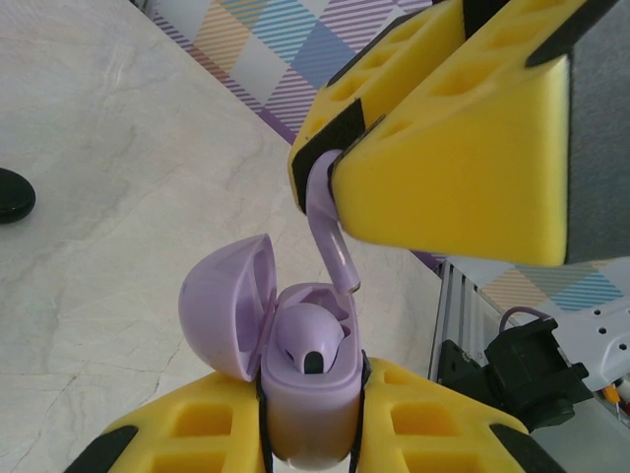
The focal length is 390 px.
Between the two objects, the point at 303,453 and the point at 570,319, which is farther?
the point at 570,319

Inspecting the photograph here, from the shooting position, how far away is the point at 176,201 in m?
0.411

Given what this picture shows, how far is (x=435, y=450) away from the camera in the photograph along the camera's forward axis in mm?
55

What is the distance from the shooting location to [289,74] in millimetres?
676

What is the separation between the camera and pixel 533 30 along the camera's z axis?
6.5cm

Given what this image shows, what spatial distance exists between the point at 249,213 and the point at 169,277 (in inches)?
5.90

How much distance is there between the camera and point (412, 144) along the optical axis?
0.202ft

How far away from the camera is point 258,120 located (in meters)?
0.636

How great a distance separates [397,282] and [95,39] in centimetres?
53.3

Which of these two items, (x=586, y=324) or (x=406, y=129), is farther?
(x=586, y=324)

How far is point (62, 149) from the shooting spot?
36.6 centimetres

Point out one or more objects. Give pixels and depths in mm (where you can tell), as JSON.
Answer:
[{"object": "lavender case", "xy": [306, 404], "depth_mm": 67}, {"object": "lid", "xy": [224, 310], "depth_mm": 67}, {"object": "held earbud", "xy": [334, 232]}]

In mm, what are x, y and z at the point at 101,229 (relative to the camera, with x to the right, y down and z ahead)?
(-182, -8, 336)

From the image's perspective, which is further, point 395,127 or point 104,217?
point 104,217

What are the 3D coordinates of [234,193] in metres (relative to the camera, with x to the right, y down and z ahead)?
(-0.092, -0.054, 0.477)

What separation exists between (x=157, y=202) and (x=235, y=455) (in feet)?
1.229

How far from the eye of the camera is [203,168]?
18.64 inches

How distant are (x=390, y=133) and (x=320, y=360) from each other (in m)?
0.042
